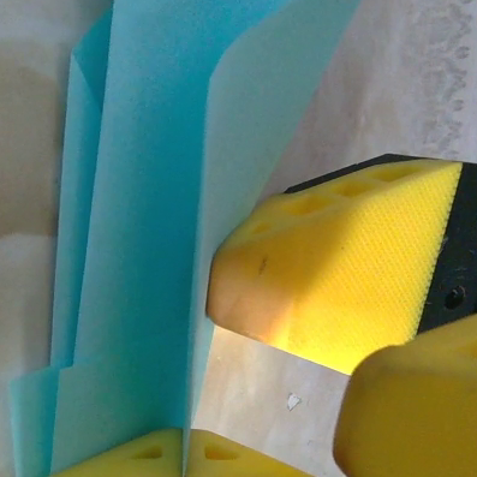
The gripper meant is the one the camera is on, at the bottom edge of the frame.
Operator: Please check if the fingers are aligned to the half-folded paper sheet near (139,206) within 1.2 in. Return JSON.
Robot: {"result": false}
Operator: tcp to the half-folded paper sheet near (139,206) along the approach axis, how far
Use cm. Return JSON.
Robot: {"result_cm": 0.8}
